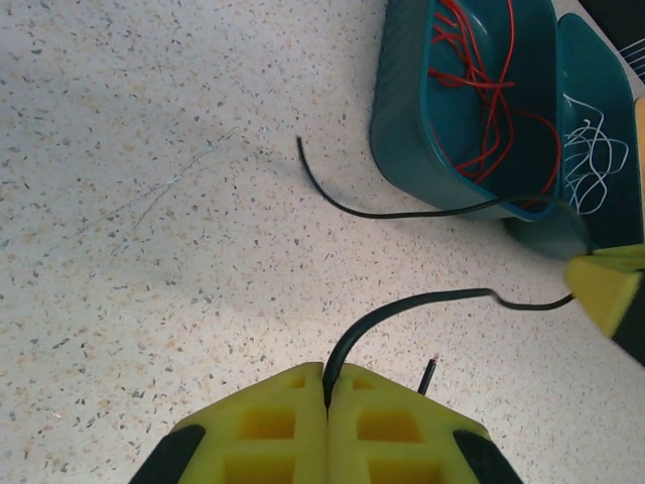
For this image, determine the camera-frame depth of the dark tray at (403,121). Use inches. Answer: 10.1 in
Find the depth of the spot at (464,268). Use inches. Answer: 13.4 in
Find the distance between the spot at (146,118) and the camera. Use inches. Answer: 8.4 in
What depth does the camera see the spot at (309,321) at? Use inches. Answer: 9.8 in
